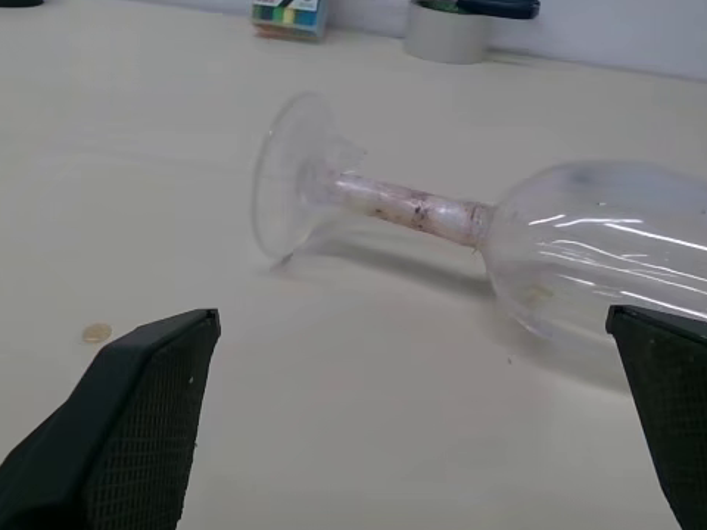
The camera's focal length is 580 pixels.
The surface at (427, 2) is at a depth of 0.571 m.
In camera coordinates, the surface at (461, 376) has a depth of 0.191 m.
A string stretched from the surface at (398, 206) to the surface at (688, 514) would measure 0.174 m.
